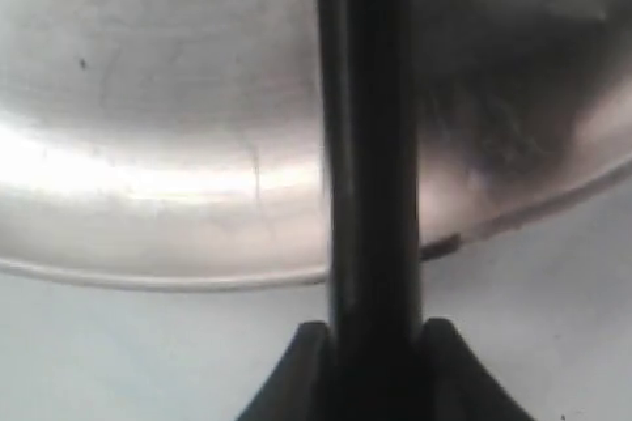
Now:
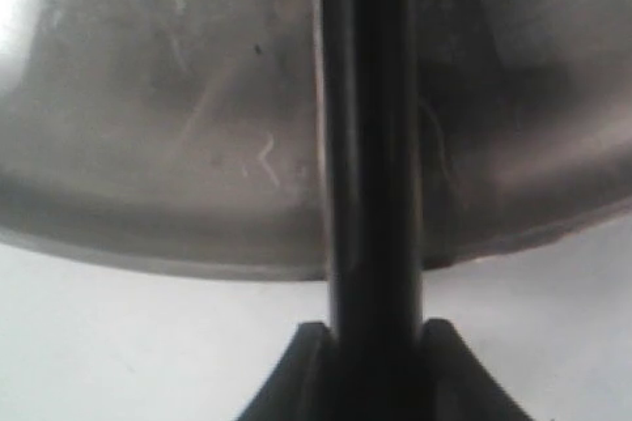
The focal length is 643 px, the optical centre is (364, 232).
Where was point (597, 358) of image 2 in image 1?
hidden
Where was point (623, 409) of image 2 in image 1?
out of view
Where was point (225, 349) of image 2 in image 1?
[24, 342]
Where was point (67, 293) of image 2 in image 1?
out of view
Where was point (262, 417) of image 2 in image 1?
on the gripper
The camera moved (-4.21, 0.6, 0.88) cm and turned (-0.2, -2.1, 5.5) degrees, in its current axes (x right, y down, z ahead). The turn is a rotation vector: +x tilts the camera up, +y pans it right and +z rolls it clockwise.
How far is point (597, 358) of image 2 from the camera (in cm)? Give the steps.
Match in image 1: hidden, so can't triangulate
Depth ≈ 15.0 cm
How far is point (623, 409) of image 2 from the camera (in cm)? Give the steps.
Match in image 1: out of view, so can't triangulate
Depth ≈ 15.8 cm
